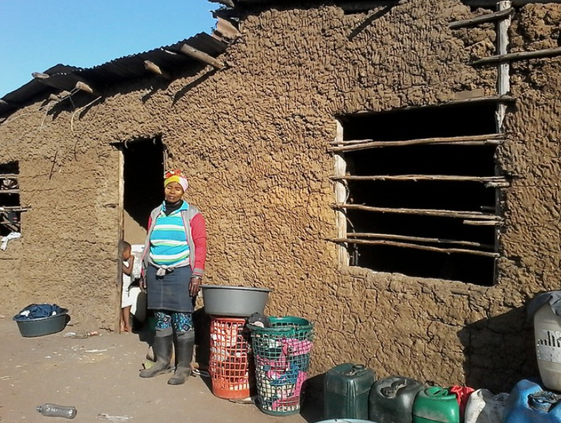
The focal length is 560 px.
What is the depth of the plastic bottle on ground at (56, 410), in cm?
425.4
